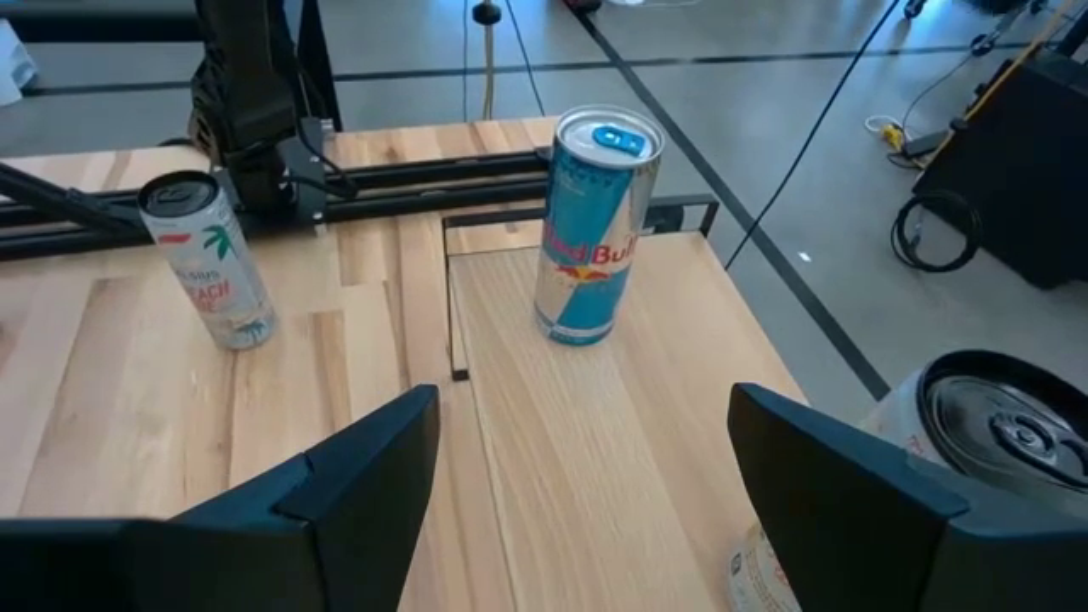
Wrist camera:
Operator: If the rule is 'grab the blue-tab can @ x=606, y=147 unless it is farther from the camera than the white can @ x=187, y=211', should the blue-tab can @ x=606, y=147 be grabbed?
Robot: yes
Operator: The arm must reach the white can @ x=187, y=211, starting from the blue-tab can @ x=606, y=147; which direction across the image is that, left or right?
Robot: left
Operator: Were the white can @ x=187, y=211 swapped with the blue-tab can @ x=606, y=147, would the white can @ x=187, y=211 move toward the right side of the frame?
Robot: yes
